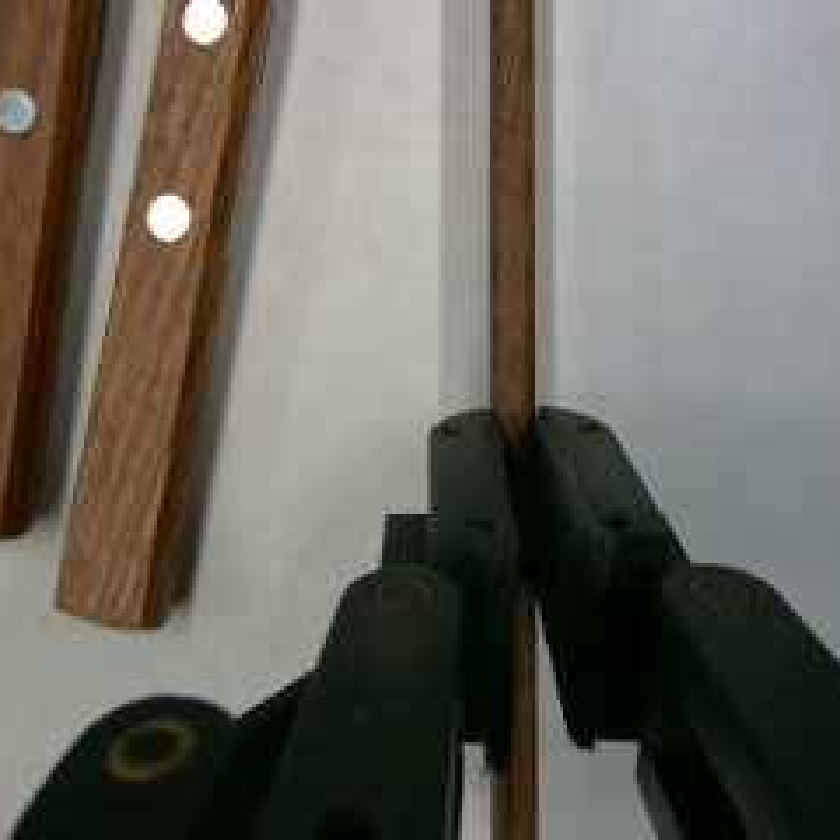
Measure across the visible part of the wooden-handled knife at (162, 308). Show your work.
Actual size ≈ 1.5 cm
Edges: (112, 299), (215, 318)
Size in pixels = √((215 - 112)² + (318 - 299)²) = 105 px
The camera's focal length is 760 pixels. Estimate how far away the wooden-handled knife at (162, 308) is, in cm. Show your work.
Depth = focal length × actual size / size in pixels = 760 × 1.5 / 105 = 10.9 cm
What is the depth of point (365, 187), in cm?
11.5
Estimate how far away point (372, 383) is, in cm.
11.8
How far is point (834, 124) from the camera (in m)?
0.113
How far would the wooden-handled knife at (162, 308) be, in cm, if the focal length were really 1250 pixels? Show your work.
Depth = focal length × actual size / size in pixels = 1250 × 1.5 / 105 = 17.9 cm
